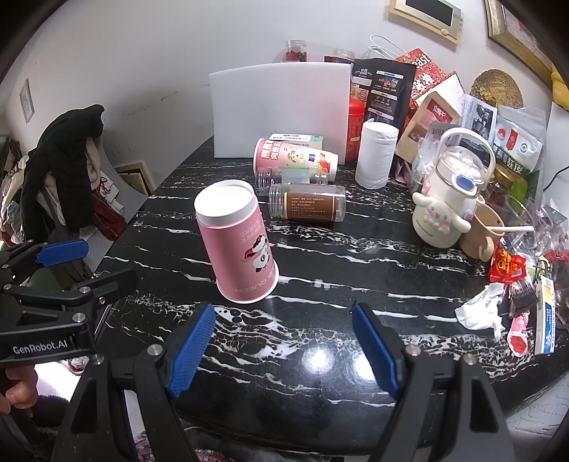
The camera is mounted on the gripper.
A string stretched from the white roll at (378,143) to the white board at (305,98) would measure 19.5 cm.
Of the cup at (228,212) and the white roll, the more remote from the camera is the white roll.
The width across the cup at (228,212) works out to 6.6 cm.
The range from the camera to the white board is 40.7 cm.
